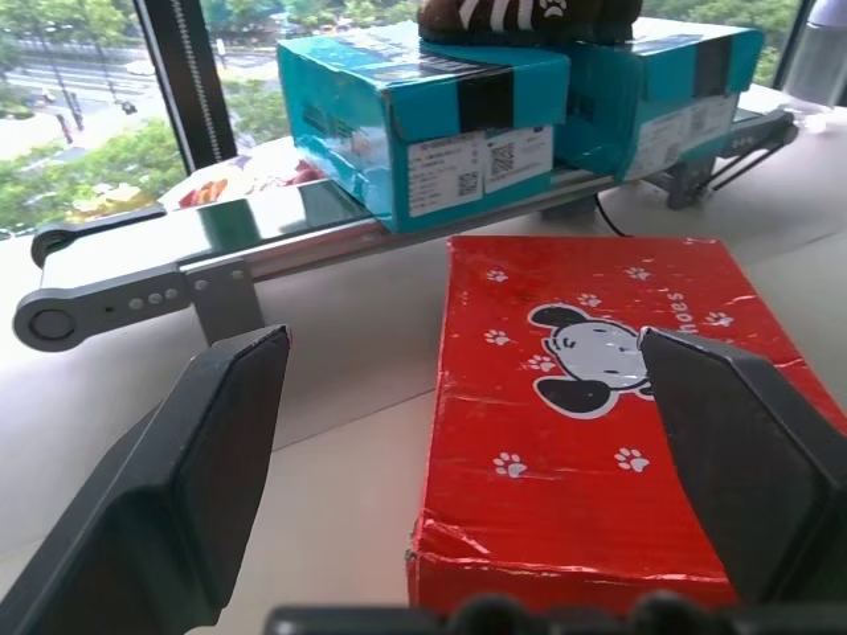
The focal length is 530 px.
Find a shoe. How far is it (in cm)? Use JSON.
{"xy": [490, 23], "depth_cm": 34.0}
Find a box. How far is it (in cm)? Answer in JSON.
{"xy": [433, 132], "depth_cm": 28.4}
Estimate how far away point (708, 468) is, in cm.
7.9
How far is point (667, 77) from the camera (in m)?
0.337
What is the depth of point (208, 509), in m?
0.066
